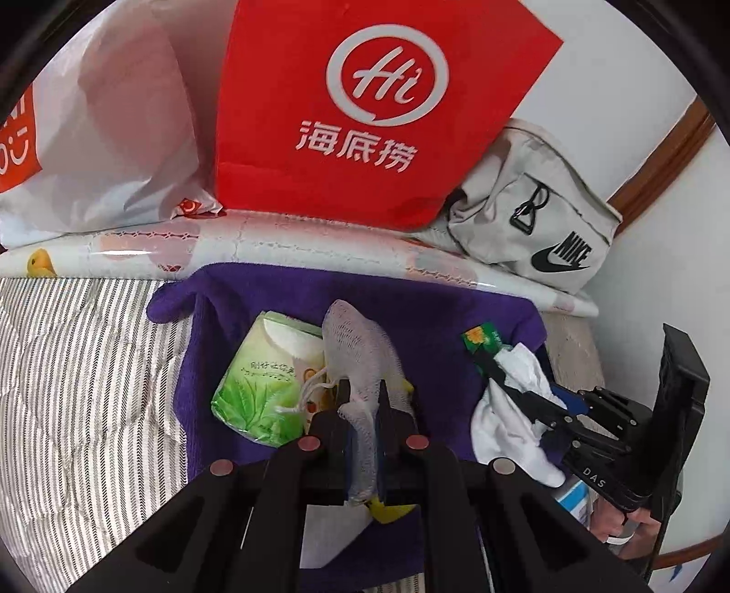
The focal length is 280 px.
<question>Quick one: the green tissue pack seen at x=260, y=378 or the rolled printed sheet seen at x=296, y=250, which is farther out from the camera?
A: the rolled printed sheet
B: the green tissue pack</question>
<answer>A</answer>
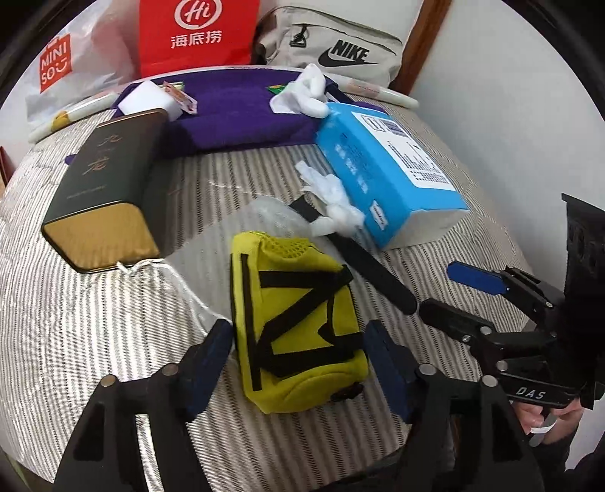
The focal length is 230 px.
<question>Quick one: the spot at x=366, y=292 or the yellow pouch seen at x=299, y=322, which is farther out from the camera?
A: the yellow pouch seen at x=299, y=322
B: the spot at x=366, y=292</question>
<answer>B</answer>
